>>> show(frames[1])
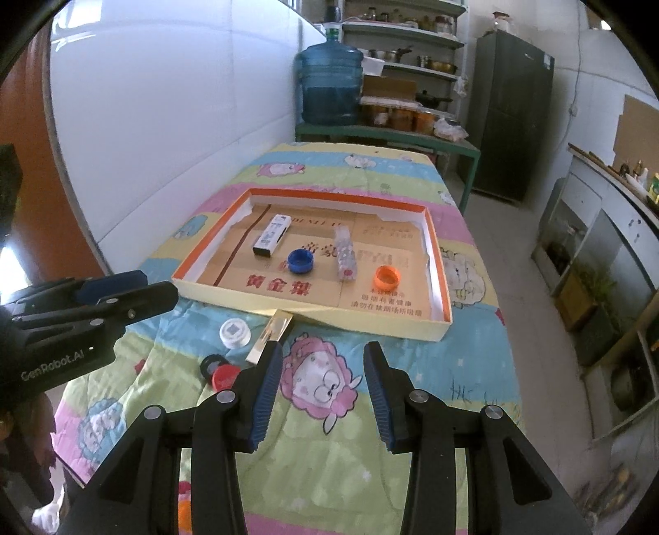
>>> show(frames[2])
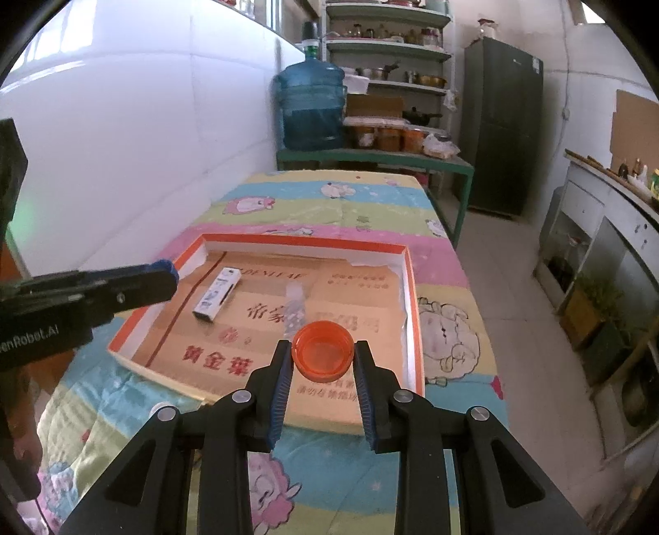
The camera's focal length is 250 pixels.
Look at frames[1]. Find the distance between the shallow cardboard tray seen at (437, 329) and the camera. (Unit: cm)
The camera is separated from the shallow cardboard tray seen at (437, 329) by 21.9 centimeters.
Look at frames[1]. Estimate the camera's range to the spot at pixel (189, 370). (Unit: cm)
The spot at pixel (189, 370) has a depth from the camera of 20.7 centimeters.
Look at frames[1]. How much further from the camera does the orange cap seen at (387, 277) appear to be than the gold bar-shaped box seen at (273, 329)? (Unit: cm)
The camera's distance to the orange cap seen at (387, 277) is greater than its distance to the gold bar-shaped box seen at (273, 329) by 6.4 centimeters.
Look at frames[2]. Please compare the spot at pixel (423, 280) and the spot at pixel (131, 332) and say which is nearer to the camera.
Looking at the spot at pixel (423, 280) and the spot at pixel (131, 332), the camera sits closer to the spot at pixel (131, 332).
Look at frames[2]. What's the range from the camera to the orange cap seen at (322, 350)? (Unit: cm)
In camera coordinates, the orange cap seen at (322, 350) has a depth of 12.0 centimeters.
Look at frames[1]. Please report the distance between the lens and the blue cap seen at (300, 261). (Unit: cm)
The distance between the lens and the blue cap seen at (300, 261) is 30.6 centimeters.
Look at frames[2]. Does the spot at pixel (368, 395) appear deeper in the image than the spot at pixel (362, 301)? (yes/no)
no
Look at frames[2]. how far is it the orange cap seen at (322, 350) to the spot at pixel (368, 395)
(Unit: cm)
The real-world distance between the orange cap seen at (322, 350) and the spot at pixel (368, 395) is approximately 4.1 centimeters.
